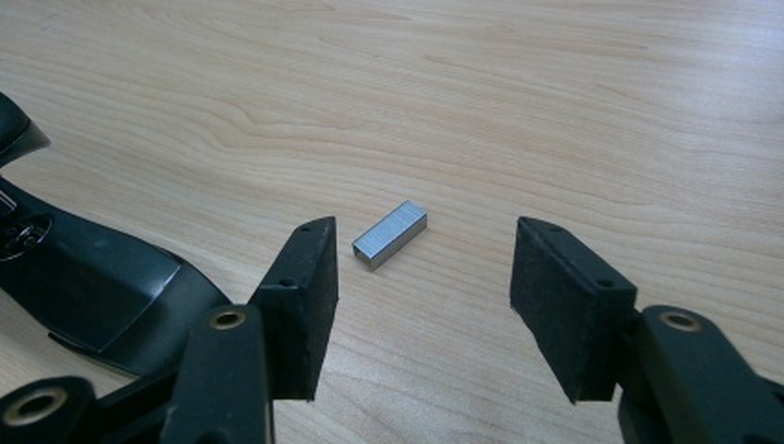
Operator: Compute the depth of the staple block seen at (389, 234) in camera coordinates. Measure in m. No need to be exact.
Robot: Depth: 0.18 meters.
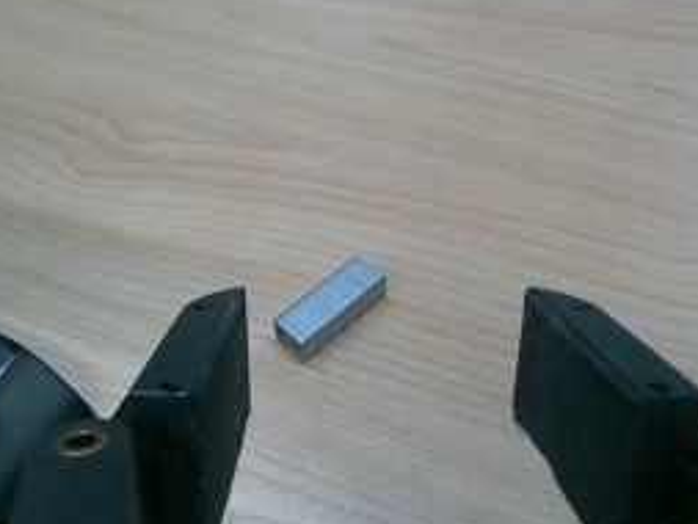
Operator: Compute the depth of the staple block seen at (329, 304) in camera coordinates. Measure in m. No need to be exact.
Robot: Depth: 0.18 meters.
